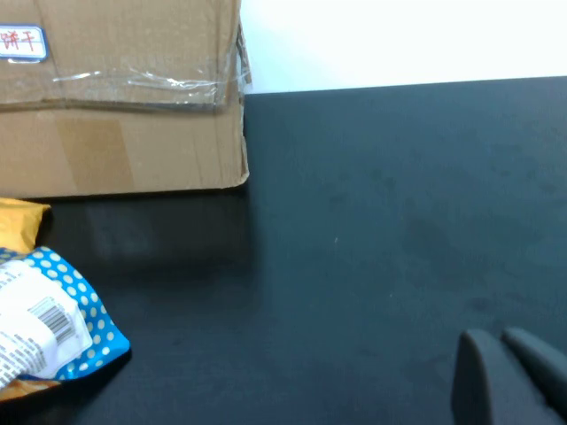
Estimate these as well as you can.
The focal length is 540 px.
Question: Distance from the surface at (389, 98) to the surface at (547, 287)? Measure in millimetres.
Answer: Roughly 315 millimetres.

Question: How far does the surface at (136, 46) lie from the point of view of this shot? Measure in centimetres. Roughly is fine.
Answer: Roughly 41 centimetres.

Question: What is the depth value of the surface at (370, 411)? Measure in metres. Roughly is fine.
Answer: Roughly 0.34 metres.

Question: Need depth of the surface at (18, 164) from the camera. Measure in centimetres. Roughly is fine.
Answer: Roughly 48 centimetres.

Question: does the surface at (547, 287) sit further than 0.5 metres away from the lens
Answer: No.

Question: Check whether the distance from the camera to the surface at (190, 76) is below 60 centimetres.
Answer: Yes.

